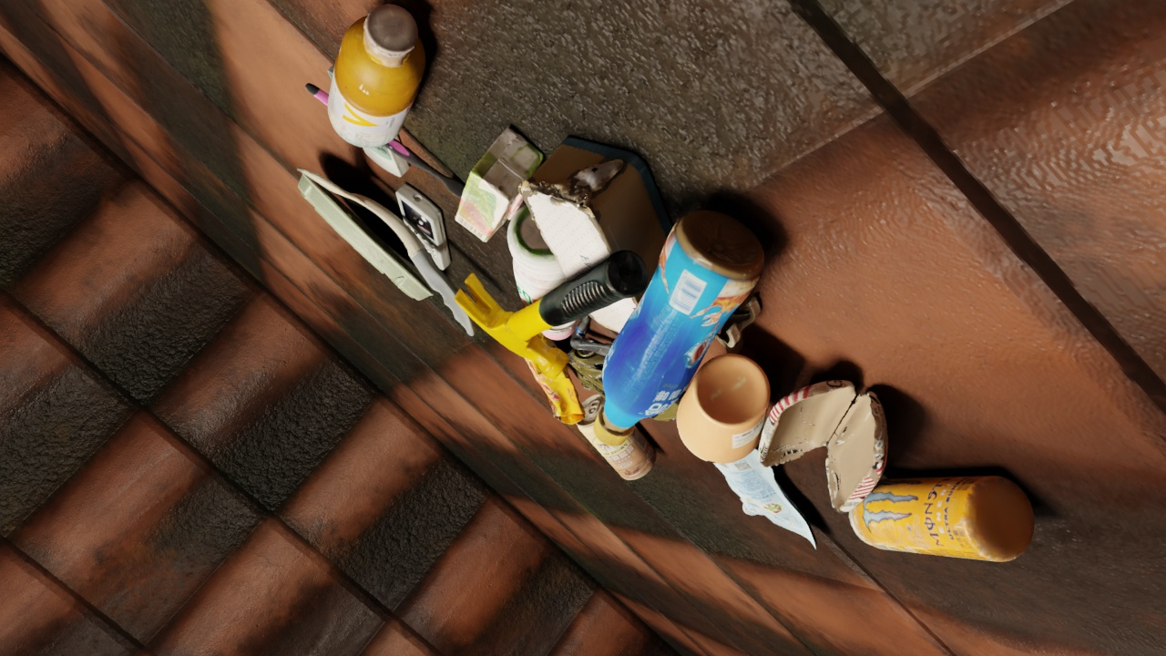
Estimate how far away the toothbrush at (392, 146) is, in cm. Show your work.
Edges: (306, 88), (462, 192)
Physical size across the line of sight ≈ 18.3 cm
Size in pixels = √((462 - 306)² + (192 - 88)²) = 187 px
Focal length ≈ 840 px
Distance = focal length × physical size / size in pixels = 840 × 18.3 / 187 = 82.2 cm
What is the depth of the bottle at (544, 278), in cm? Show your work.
Edges: (508, 221), (571, 335)
Physical size across the line of sight ≈ 12.1 cm
Size in pixels = √((571 - 508)² + (335 - 221)²) = 130 px
Distance = focal length × physical size / size in pixels = 840 × 12.1 / 130 = 78.2 cm
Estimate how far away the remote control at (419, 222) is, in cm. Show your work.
Edges: (396, 189), (450, 263)
Physical size across the line of sight ≈ 10.9 cm
Size in pixels = √((450 - 396)² + (263 - 189)²) = 92 px
Distance = focal length × physical size / size in pixels = 840 × 10.9 / 92 = 99.5 cm
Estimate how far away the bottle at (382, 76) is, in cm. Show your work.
Edges: (397, 5), (353, 145)
Physical size across the line of sight ≈ 12.0 cm
Size in pixels = √((397 - 353)² + (145 - 5)²) = 147 px
Distance = focal length × physical size / size in pixels = 840 × 12.0 / 147 = 68.6 cm
